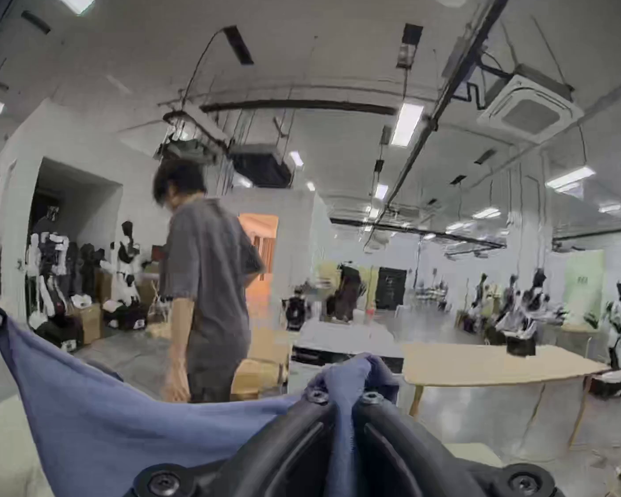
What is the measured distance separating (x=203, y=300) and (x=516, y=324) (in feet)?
16.589

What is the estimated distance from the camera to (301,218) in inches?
251.39

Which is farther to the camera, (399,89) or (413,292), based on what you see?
(413,292)

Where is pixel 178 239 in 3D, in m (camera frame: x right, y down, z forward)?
(-0.473, -0.039, 0.826)

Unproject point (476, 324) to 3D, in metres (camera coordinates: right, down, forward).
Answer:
(3.834, 1.714, 4.774)

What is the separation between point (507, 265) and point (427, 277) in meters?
2.566

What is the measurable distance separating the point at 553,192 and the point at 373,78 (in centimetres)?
545.1

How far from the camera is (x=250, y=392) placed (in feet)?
4.434

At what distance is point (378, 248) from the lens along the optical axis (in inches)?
299.92

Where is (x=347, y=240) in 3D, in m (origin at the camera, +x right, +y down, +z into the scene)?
(1.145, -0.262, 7.783)

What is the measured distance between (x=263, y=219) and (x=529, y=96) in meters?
6.006

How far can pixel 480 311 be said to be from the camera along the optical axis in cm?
496.3

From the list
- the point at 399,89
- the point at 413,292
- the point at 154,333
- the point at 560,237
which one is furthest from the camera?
the point at 413,292

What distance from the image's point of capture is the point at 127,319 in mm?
2883

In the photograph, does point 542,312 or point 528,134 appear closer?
point 528,134

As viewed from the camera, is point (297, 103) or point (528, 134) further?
point (297, 103)

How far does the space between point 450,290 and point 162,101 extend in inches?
351.20

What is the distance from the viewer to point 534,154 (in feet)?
14.991

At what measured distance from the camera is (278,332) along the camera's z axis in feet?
5.711

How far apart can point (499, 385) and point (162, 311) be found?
4.896m

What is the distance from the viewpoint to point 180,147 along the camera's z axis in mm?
4876

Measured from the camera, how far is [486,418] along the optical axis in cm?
162.2

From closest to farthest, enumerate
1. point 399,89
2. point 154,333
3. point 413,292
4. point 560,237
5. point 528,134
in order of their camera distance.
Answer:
point 154,333 → point 528,134 → point 399,89 → point 560,237 → point 413,292
